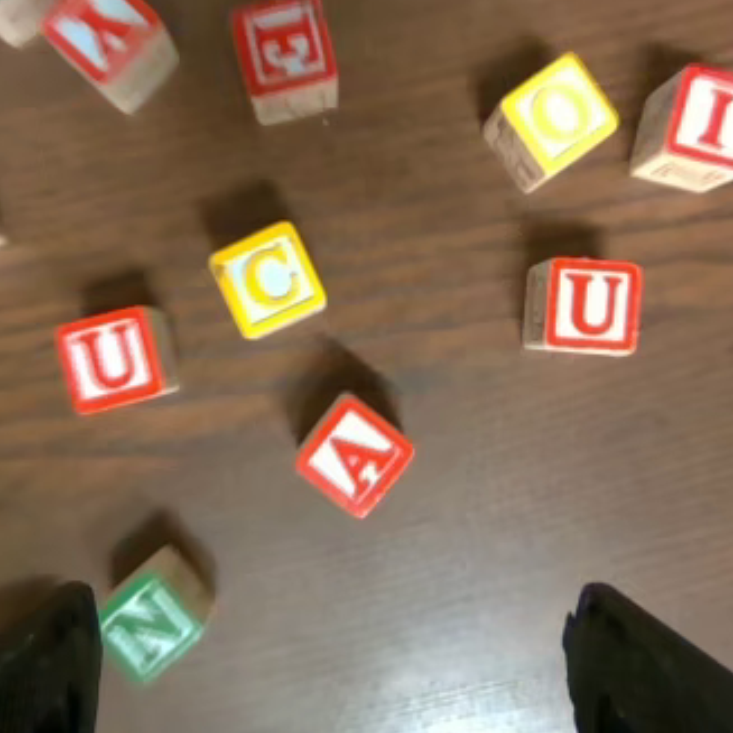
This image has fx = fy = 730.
From the camera's view, a person staring at the green block at (151, 626) hears 'look at the yellow block at (559, 110)'. Which way do they turn, right or left?
right
After spinning the image half a turn, is the green block at (151, 626) on the left-hand side?
no
If the yellow block at (559, 110) drifted to the right in the image, would it gain clearance from the yellow-faced cube at (265, 274)?
yes
